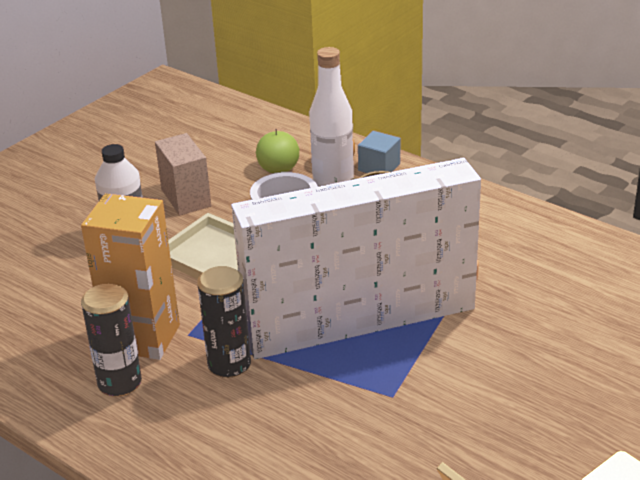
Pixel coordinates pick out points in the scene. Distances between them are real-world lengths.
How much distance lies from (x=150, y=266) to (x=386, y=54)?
5.498 feet

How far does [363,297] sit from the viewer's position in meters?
1.42

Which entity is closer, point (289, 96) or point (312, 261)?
point (312, 261)

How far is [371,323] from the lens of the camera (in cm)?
144.9

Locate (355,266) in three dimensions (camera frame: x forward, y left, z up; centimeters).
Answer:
(139.1, -4.2, -3.2)

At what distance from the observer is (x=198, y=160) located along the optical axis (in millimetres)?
1654

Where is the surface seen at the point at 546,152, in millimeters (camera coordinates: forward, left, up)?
(3592, -697, 269)

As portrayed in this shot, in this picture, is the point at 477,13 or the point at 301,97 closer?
the point at 301,97

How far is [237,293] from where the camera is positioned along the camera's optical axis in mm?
1334

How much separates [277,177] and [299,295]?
0.33 metres

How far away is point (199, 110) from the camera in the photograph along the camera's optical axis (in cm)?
194.5

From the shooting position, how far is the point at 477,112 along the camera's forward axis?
3811 millimetres

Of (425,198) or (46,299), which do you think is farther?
(46,299)

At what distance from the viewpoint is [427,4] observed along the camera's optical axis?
3803 millimetres

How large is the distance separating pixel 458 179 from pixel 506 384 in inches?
9.75

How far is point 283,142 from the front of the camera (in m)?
1.74

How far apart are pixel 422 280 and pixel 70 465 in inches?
18.55
